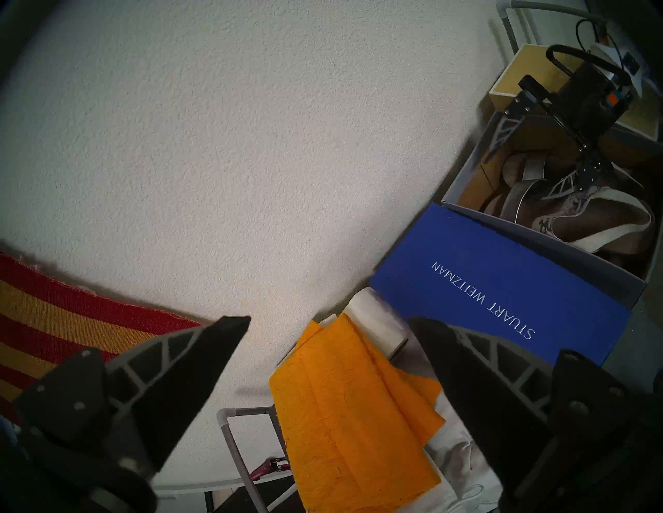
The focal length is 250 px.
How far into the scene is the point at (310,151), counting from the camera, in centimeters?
31.8
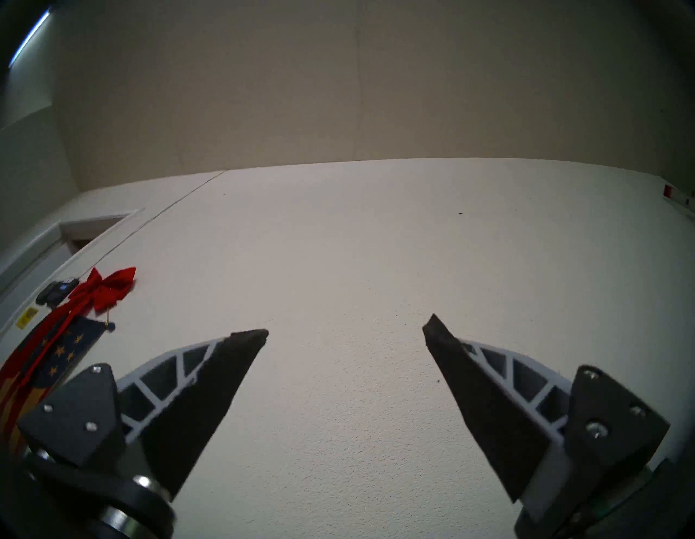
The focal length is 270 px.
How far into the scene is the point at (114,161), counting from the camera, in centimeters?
184.8
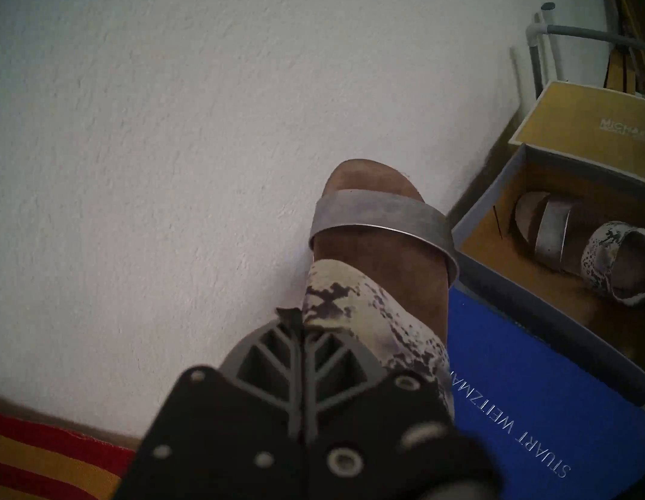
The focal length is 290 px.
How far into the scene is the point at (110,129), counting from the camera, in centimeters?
15.8
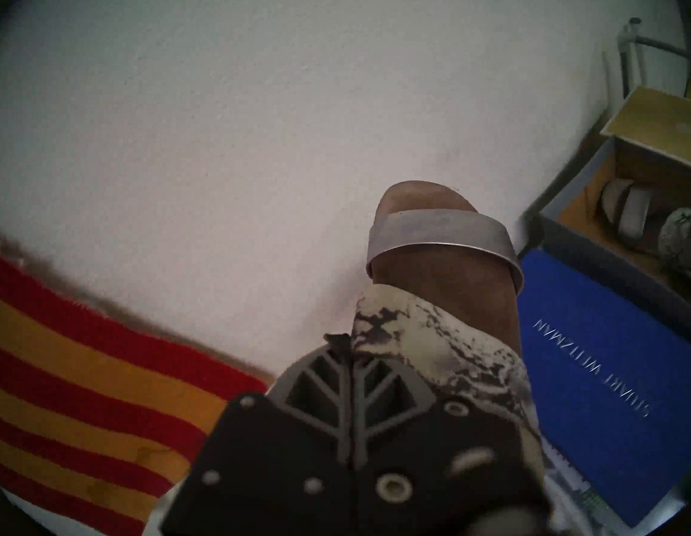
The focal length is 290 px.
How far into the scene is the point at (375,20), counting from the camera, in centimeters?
20.6
